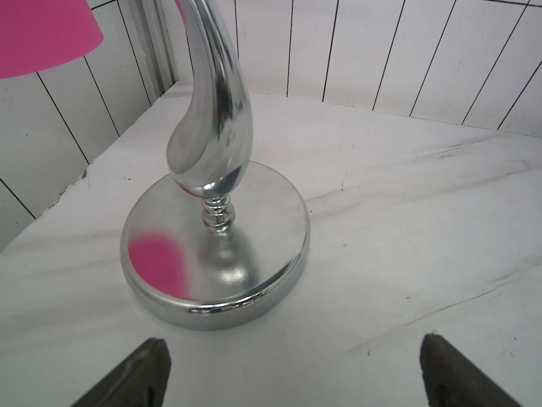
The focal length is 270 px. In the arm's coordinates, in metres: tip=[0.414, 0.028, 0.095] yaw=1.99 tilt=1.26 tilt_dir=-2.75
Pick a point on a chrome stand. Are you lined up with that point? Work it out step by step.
Chrome stand: pixel (218, 270)
Spot straight below the gripper: (269, 397)
Error right in the picture ≈ -0.036 m
Error up in the picture ≈ 0.063 m
Picture right, in the arm's axes = (cos(yaw), sin(yaw)) = (cos(1.99), sin(1.99)) = (-0.407, 0.913)
Picture up, in the arm's axes = (-sin(yaw), cos(yaw)) = (-0.913, -0.407)
Move = error right × picture right + error up × picture up = -0.036 × (-0.407, 0.913) + 0.063 × (-0.913, -0.407) = (-0.043, -0.059) m
Target = tip + move = (0.414, 0.028) + (-0.043, -0.059) = (0.371, -0.031) m
Length of the move = √((-0.043)² + (-0.059)²) = 0.073 m
Lined up (within 0.02 m)? 0.073 ≥ 0.02, so no
